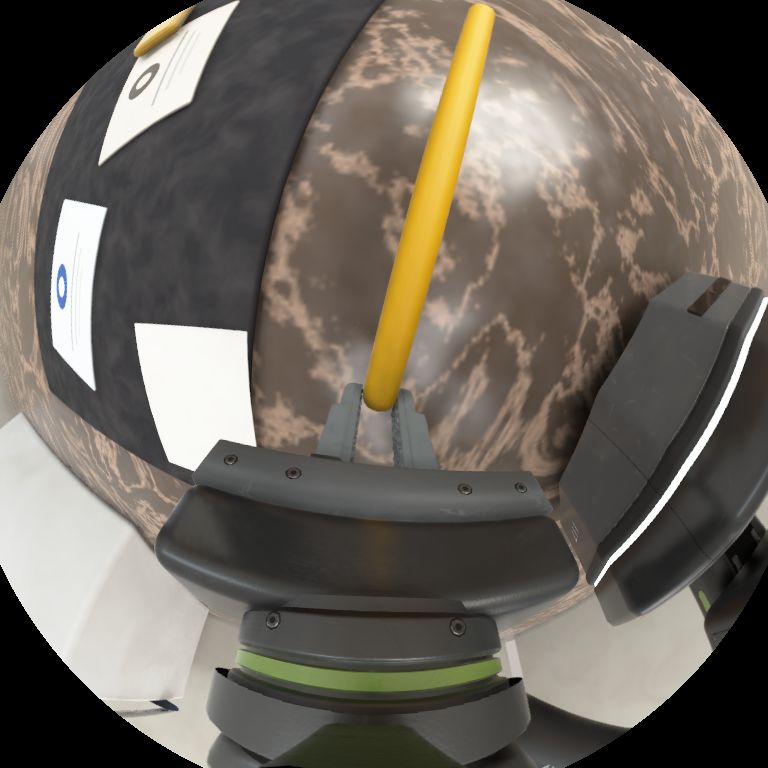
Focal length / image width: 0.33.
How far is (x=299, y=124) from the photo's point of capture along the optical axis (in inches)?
5.21

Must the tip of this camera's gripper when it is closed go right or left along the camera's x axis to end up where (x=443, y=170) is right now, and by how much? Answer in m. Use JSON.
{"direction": "right", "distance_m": 0.032}

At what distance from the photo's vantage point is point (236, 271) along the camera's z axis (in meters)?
0.190

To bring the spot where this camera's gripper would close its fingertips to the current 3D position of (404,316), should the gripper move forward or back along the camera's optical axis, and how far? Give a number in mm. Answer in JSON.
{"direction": "back", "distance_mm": 43}

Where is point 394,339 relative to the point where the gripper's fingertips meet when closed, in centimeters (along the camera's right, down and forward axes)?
(0.9, -3.2, -3.9)

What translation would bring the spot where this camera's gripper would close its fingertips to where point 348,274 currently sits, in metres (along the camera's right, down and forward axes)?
(-0.027, -0.105, 0.044)

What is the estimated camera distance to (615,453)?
180mm

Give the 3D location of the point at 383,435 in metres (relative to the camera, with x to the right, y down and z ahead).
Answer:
(-0.001, 0.056, 0.277)

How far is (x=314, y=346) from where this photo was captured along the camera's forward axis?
0.234 metres

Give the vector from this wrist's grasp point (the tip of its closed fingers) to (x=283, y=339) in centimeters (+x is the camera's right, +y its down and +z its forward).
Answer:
(-9.3, -5.3, 6.8)

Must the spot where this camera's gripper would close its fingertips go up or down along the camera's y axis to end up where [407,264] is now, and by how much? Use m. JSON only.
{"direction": "up", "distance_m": 0.066}

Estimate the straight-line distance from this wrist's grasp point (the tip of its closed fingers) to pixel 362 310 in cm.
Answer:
9.6

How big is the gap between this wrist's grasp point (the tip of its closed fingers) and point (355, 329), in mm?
90

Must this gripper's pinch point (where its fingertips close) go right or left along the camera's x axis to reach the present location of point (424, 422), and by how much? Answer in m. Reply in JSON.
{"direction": "right", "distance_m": 0.024}

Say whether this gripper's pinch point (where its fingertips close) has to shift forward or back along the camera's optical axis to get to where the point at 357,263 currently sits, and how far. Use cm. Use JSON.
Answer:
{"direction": "forward", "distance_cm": 4.0}

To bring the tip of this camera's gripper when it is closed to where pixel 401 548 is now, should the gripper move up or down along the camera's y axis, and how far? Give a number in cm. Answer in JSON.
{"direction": "down", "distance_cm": 2.7}

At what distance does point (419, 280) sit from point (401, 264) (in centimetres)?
1.2

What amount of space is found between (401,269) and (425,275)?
0.012 m

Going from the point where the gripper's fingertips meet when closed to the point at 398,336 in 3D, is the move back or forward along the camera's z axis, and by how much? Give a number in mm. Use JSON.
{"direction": "back", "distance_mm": 39}

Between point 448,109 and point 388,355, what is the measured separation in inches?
5.55
